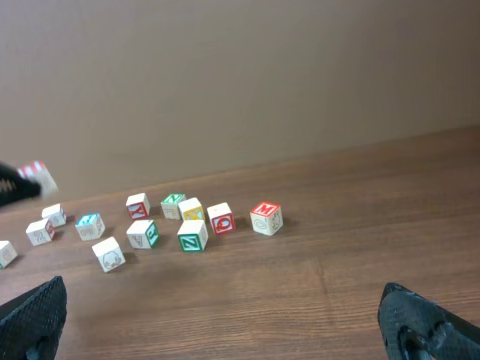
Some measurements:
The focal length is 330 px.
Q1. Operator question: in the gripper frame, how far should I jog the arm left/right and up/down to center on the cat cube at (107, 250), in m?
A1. Left 0.154m, down 0.191m.

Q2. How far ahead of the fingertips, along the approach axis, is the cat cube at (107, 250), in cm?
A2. Roughly 27.6cm.

